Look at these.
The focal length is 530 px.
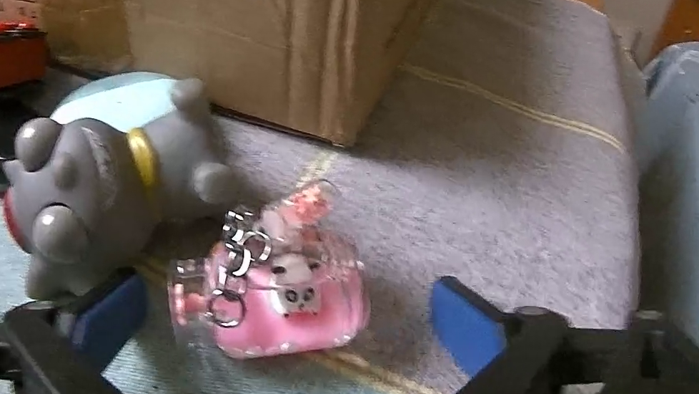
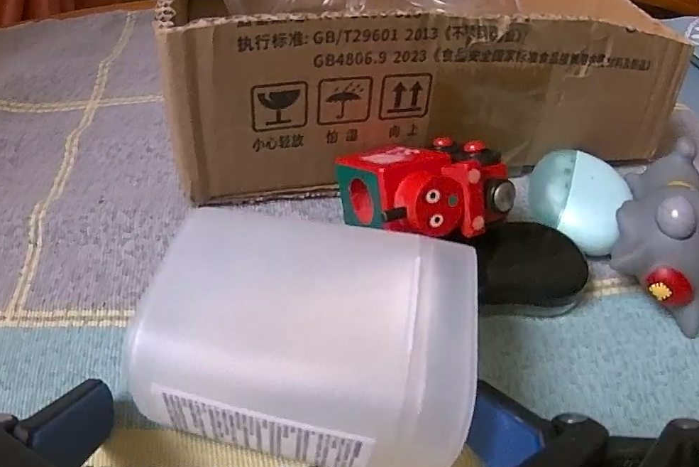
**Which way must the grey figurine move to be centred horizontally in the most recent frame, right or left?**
left

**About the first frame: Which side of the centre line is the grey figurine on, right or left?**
left

